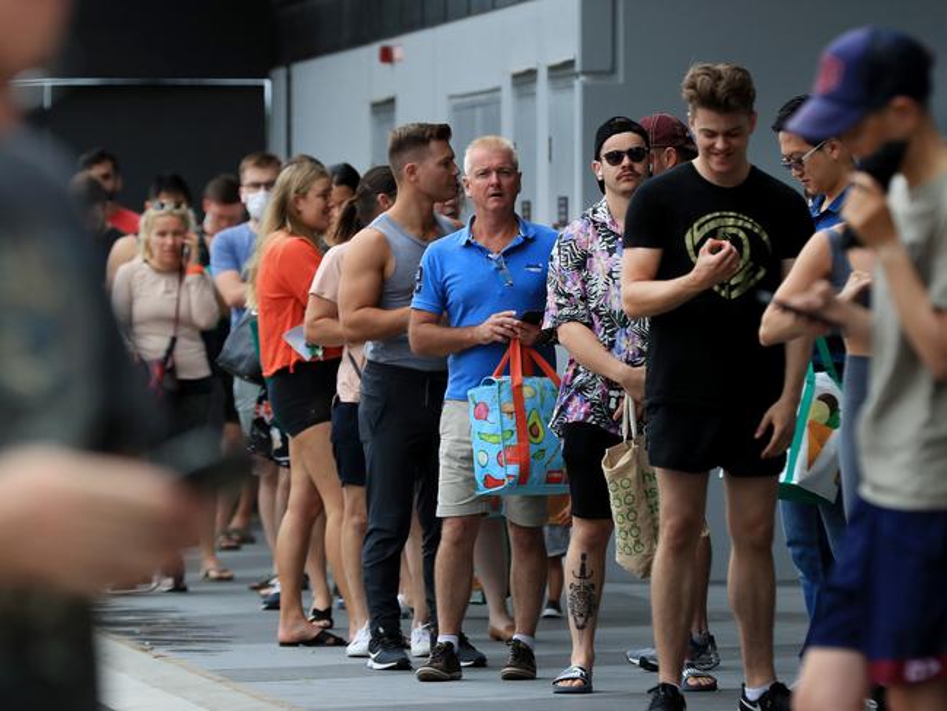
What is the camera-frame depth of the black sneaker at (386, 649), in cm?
1885.9
